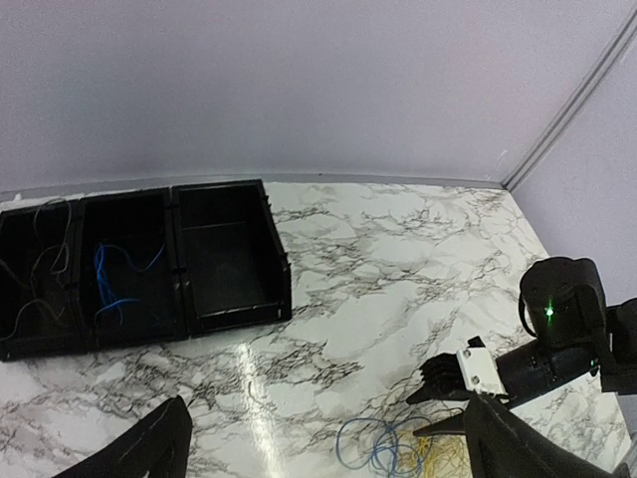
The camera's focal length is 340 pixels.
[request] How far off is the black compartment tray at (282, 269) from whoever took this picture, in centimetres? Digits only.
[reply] 36.2
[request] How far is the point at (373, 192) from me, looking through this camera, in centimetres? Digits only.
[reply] 61.8
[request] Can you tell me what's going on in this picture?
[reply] A black robotic gripper is reaching toward a small tangle of wires on a speckled tabletop, with black bins holding more wires off to the left.
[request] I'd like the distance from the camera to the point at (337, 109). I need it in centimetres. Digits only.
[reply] 50.3
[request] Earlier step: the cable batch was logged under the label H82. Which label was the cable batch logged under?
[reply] The cable batch was logged under the label H82.
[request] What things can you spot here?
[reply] I can see black bins, blue, pale and yellowish wires, a black robotic arm with a gripper, a speckled tabletop and plain light walls.
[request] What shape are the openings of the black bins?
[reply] Roughly rectangular
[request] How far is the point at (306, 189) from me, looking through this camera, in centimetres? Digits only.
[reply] 57.2
